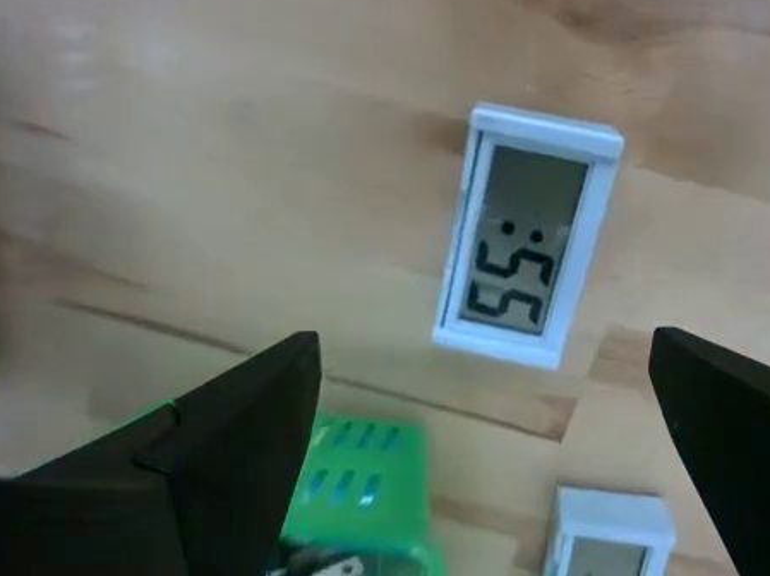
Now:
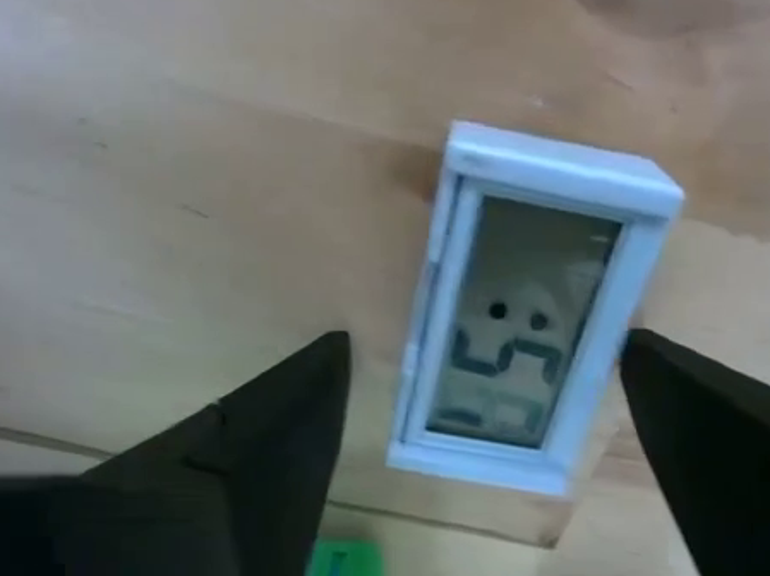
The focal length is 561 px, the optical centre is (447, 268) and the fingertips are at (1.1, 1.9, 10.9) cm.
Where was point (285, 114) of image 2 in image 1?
[368, 97]
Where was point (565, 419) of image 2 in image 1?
[556, 311]
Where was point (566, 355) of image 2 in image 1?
[557, 262]
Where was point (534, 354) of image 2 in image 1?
[534, 260]
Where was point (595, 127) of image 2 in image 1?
[574, 105]
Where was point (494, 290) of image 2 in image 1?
[505, 213]
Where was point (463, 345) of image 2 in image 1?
[485, 253]
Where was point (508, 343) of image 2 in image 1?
[516, 253]
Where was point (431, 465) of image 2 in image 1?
[462, 344]
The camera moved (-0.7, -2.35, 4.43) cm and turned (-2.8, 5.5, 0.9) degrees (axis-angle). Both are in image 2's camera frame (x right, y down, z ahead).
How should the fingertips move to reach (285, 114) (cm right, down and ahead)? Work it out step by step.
Match in image 1: (368, 97)
Lens distortion: small
Corrected for the turn = (368, 97) rotated by (2.8, -5.5, -0.9) degrees = (307, 65)
Parallax in y = 65 - 114 = -49 px
Pixels from centre = 65 - 268 = -203 px
Depth = (focal length · move down - pixels from centre · move ahead) / parallax = (561 · (-2.35) - (-203) · 4.43) / (-49) = (-1318.35 - (-899.29)) / (-49) = -419.06 / (-49) = 8.6 cm
Right of the camera = (x - centre x) · depth / focal length = (285 - 447) · 8.6 / 561 = -2.5 cm
Down from the camera = (y - centre y) · depth / focal length = (114 - 268) · 8.6 / 561 = -2.4 cm
Offset = (right, down, depth) - fingertips = (-2.5, -2.4, 8.6) - (1.1, 1.9, 10.9) = (-3.6, -4.3, -2.3) cm
Between the fingers? no
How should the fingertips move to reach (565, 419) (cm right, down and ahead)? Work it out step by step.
Match in image 1: (556, 311)
Lens distortion: small
Corrected for the turn = (556, 311) rotated by (2.8, -5.5, -0.9) degrees = (501, 282)
Parallax in y = 282 - 419 = -137 px
Pixels from centre = 282 - 268 = 14 px
Depth = (focal length · move down - pixels from centre · move ahead) / parallax = (561 · (-2.35) - 14 · 4.43) / (-137) = (-1318.35 - 62.02) / (-137) = -1380.37 / (-137) = 10.1 cm
Right of the camera = (x - centre x) · depth / focal length = (565 - 447) · 10.1 / 561 = 2.1 cm
Down from the camera = (y - centre y) · depth / focal length = (419 - 268) · 10.1 / 561 = 2.7 cm
Offset = (right, down, depth) - fingertips = (2.1, 2.7, 10.1) - (1.1, 1.9, 10.9) = (1.0, 0.8, -0.8) cm
Between the fingers? yes
